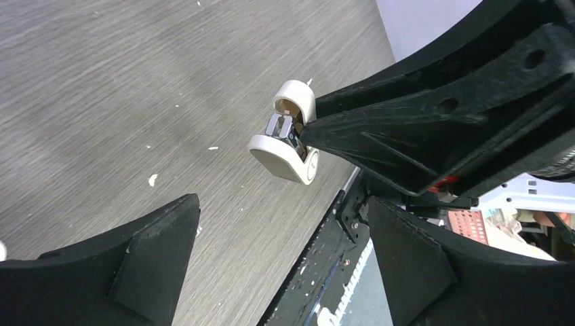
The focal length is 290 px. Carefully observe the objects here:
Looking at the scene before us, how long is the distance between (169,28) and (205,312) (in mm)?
259

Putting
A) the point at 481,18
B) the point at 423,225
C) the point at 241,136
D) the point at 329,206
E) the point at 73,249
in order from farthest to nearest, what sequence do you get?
the point at 329,206 → the point at 241,136 → the point at 481,18 → the point at 423,225 → the point at 73,249

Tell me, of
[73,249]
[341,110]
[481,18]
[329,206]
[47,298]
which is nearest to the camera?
[47,298]

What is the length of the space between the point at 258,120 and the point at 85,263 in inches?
10.68

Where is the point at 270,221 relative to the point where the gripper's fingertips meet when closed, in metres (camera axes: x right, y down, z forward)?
(-0.016, 0.047, 0.184)

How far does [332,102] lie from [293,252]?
0.24m

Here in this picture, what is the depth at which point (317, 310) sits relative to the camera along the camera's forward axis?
0.39 m

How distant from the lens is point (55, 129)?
196 mm

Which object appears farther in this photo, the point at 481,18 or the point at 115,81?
the point at 115,81

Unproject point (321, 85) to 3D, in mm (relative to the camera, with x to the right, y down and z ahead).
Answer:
(48, -110, 412)

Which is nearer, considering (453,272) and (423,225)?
(453,272)

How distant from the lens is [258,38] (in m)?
0.33

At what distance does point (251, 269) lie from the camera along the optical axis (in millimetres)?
311

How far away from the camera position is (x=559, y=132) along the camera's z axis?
0.12 meters

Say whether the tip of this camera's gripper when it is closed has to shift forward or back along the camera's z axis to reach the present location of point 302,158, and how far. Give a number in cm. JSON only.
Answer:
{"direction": "forward", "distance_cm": 2.5}

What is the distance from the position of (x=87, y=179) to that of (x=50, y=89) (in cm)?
6.5

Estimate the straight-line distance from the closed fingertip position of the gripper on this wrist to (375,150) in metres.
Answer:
0.06

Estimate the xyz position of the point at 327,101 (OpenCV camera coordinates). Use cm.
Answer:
(2.4, -3.7, 17.3)

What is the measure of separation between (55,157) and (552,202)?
0.49 m

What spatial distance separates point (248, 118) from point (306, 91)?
160 mm

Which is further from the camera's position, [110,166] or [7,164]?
[110,166]

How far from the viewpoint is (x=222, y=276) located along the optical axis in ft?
0.94

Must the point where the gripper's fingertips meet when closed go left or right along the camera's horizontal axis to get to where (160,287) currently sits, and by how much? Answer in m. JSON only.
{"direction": "left", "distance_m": 0.042}

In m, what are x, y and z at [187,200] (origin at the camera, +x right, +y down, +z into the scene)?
(-0.045, 0.017, 0.131)

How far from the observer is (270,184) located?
1.101 ft

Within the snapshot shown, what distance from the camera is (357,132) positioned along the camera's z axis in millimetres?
160

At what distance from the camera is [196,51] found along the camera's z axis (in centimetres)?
27.4
